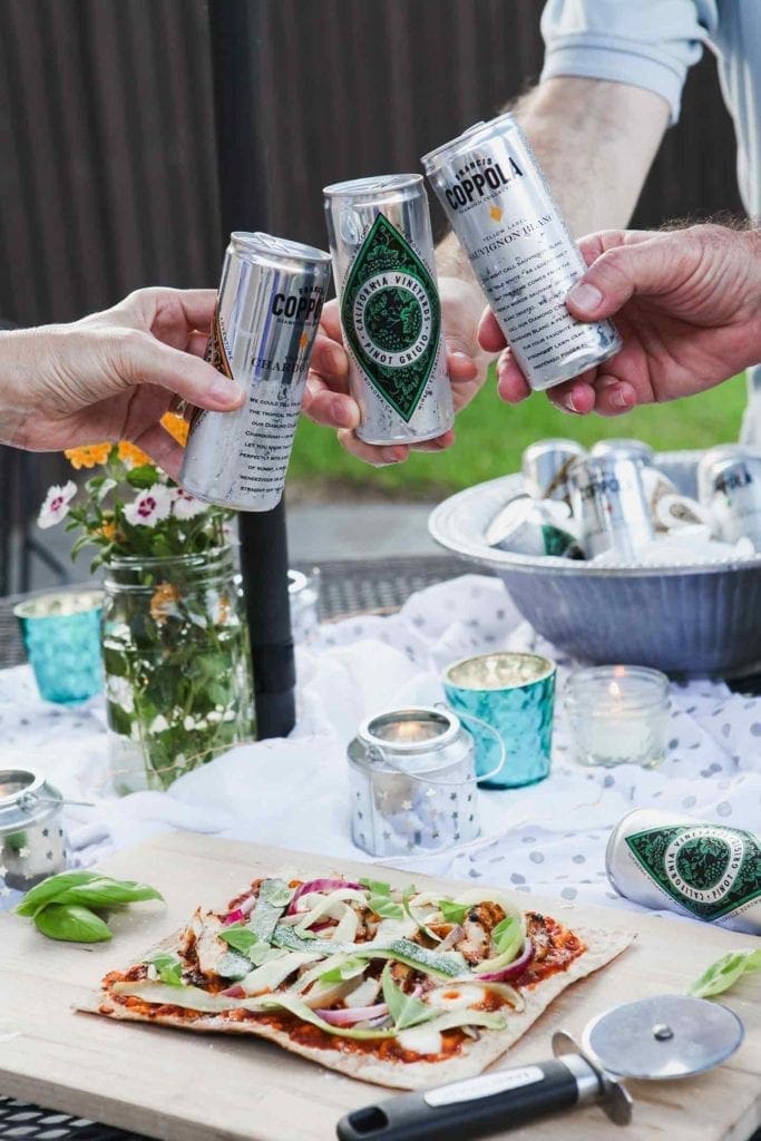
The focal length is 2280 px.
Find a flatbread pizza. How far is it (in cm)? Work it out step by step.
Position in the image: (364, 977)
Opposite edges: (104, 982), (628, 940)
Size in the image = √((628 - 104)² + (982 - 940)²) = 526 px
Physical size ≈ 25.1 cm
Depth = focal length × physical size / size in the image = 2280 × 25.1 / 526 = 108.8 cm
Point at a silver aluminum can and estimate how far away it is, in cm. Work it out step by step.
Position in the image: (259, 368)
Opposite edges: (230, 507), (282, 240)
Size in the image = √((282 - 230)² + (507 - 240)²) = 272 px
Physical size ≈ 13.6 cm
Depth = focal length × physical size / size in the image = 2280 × 13.6 / 272 = 114.0 cm
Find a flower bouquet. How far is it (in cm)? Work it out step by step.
Position in the image: (162, 613)
Opposite edges: (125, 441), (193, 767)
Size in the image = √((193 - 125)² + (767 - 441)²) = 333 px
Physical size ≈ 19.6 cm
Depth = focal length × physical size / size in the image = 2280 × 19.6 / 333 = 134.2 cm
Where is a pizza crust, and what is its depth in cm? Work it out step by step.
Position in the image: (401, 1068)
Opposite edges: (78, 1008), (630, 940)
Size in the image = √((630 - 78)² + (1008 - 940)²) = 556 px
Physical size ≈ 25.4 cm
Depth = focal length × physical size / size in the image = 2280 × 25.4 / 556 = 104.2 cm
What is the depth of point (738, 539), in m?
1.45
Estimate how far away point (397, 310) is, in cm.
117.8
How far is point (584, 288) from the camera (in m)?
1.20
